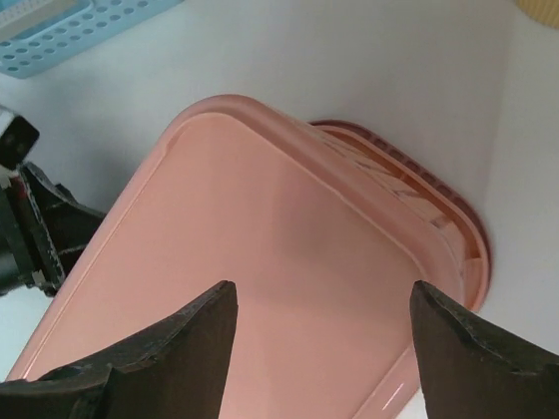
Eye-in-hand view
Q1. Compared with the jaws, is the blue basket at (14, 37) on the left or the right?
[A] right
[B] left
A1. [B]

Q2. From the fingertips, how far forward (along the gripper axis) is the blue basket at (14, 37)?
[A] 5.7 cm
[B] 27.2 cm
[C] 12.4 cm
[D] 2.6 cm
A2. [B]

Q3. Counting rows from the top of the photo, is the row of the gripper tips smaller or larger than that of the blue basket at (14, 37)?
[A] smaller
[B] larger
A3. [B]

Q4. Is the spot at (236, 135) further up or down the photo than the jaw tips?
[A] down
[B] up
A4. [B]

